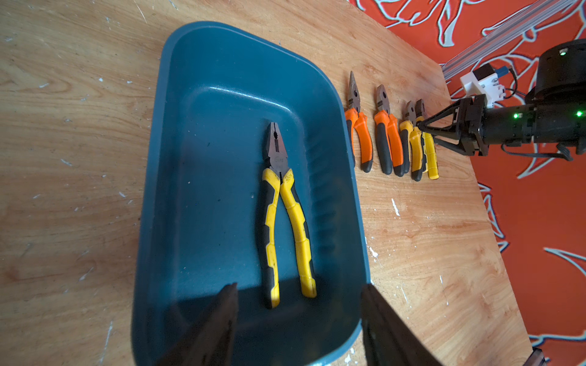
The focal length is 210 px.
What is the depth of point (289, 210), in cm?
21.5
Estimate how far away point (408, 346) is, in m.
0.061
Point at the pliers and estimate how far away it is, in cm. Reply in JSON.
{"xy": [357, 120], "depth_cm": 31.6}
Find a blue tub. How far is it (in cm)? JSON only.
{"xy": [233, 83], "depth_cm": 21.8}
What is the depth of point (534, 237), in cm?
51.5
